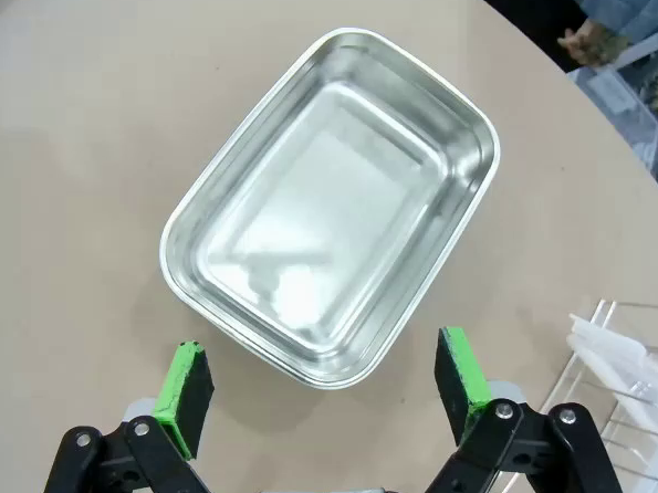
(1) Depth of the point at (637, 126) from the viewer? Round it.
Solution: 145cm
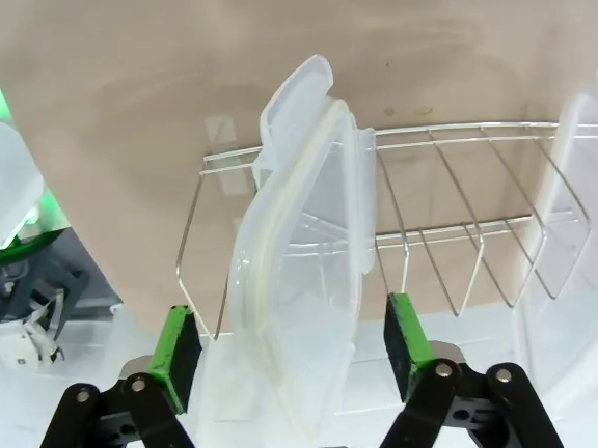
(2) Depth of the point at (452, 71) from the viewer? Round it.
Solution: 21cm
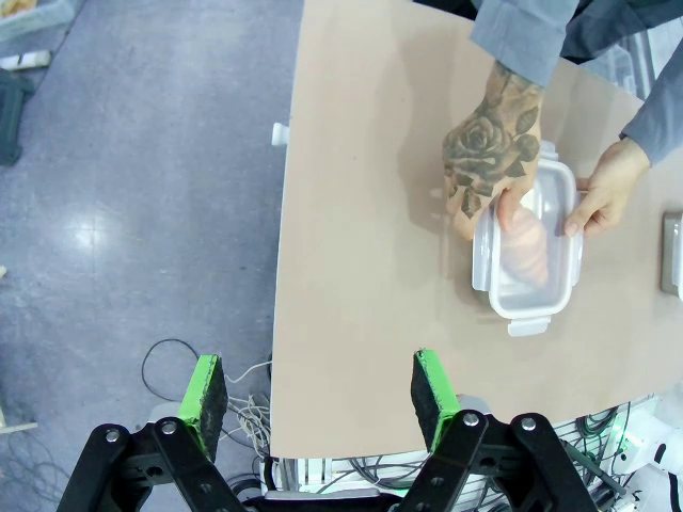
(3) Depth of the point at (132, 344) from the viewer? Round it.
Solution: 127cm
